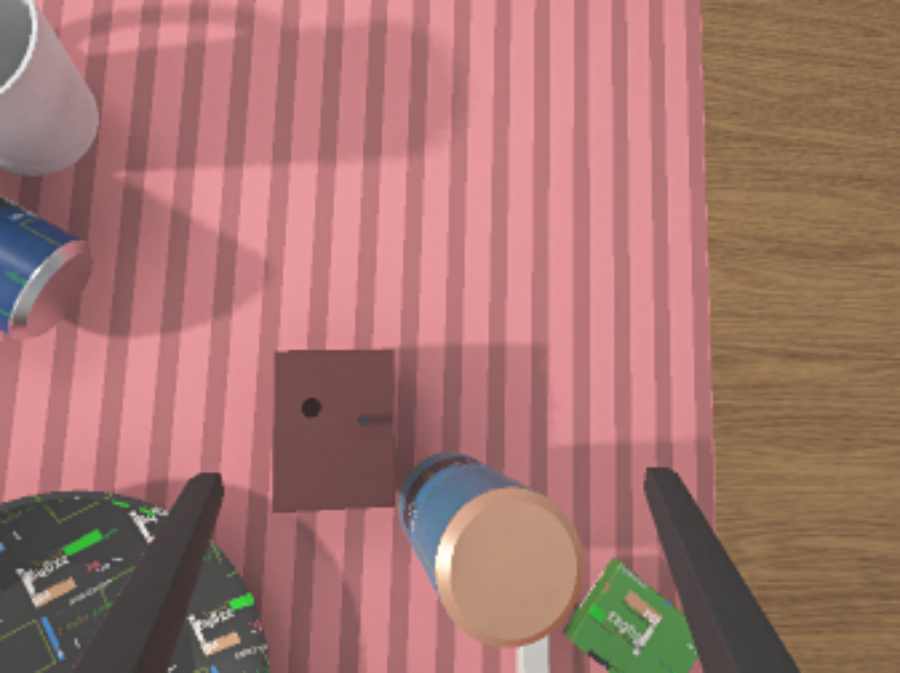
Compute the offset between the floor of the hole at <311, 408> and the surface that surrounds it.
Around 0.3 inches
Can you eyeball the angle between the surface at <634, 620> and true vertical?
Around 90 deg
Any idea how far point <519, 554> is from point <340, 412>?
Around 4.5 inches
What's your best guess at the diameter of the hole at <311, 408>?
Around 0.4 inches
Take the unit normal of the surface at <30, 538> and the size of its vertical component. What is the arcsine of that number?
Around 61 deg
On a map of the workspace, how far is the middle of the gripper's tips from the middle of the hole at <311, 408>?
Around 0.9 inches
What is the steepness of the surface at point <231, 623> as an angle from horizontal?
Around 32 deg
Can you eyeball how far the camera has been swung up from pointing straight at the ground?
Around 11 deg
